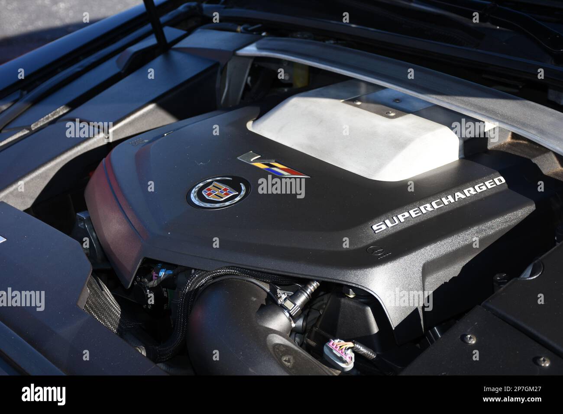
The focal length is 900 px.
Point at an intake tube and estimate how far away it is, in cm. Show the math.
Pixel: (244, 334)
Opposite edges: (192, 309), (331, 373)
Span in pixels = √((331 − 192)² + (373 − 309)²) = 153 px
Actual span ≈ 20.8 cm
Depth = focal length × actual span ÷ span in pixels = 900 × 20.8 ÷ 153 = 122.4 cm
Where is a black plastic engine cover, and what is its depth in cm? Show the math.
Pixel: (312, 217)
Opposite edges: (89, 190), (541, 247)
Span in pixels = √((541 − 89)² + (247 − 190)²) = 456 px
Actual span ≈ 68.6 cm
Depth = focal length × actual span ÷ span in pixels = 900 × 68.6 ÷ 456 = 135.4 cm
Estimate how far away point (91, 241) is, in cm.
149.0
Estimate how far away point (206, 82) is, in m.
1.826
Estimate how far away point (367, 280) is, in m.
1.244
